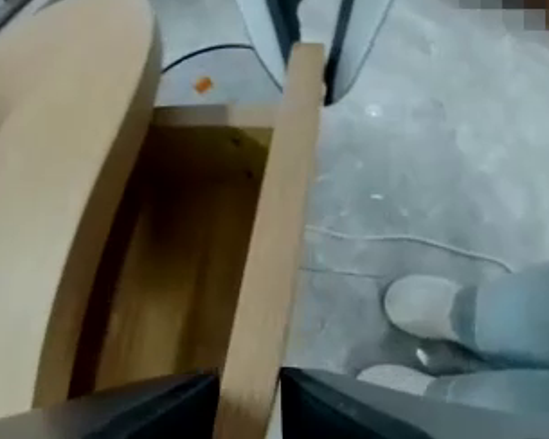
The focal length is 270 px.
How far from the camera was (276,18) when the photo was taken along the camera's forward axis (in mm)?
142

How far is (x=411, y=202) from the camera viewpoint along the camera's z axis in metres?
0.546

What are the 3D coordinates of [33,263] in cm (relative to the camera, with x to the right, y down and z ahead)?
(-8.1, 1.4, 7.1)

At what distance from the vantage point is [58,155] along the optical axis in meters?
0.089

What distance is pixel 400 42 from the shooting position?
0.752 m

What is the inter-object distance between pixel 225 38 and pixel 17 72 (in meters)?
0.899

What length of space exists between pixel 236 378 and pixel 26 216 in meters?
0.098

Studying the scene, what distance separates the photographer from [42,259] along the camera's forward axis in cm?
7.1

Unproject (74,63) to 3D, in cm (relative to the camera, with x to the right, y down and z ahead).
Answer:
(-10.8, -8.9, 11.7)

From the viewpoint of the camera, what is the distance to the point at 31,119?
103 mm

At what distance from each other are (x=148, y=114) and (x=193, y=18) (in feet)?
3.910

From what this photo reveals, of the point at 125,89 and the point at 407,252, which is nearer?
the point at 125,89

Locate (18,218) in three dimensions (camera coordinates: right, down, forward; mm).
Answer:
(-98, -2, 79)

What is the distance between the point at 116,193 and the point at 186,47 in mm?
1023

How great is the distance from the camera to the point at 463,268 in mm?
484

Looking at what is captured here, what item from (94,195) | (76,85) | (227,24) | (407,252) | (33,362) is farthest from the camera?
(227,24)

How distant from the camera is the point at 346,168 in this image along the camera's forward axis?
59.2 centimetres

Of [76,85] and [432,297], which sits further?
[432,297]

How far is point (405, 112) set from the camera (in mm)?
638

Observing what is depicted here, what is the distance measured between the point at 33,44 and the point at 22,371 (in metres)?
0.241

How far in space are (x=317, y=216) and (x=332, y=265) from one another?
10.5 cm

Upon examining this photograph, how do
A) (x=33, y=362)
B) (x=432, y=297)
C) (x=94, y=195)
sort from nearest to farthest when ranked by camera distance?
(x=33, y=362), (x=94, y=195), (x=432, y=297)

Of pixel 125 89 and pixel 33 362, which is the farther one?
pixel 125 89
